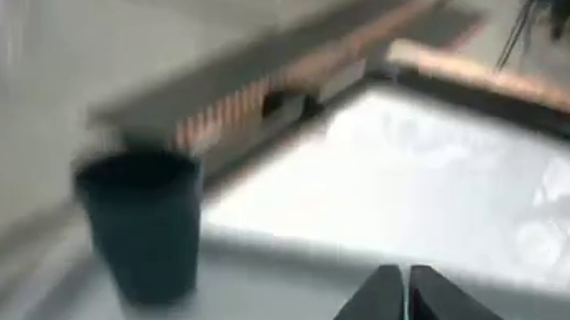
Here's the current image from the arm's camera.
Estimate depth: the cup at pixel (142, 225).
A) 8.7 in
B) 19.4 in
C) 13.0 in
C) 13.0 in
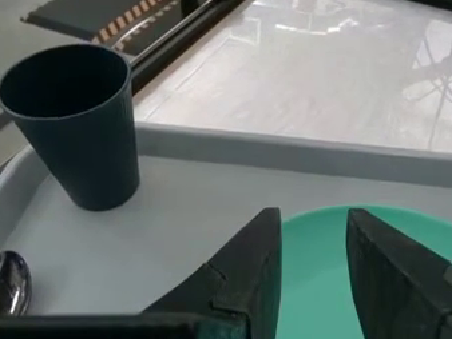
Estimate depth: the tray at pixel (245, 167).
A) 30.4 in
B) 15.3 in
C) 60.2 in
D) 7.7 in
B) 15.3 in
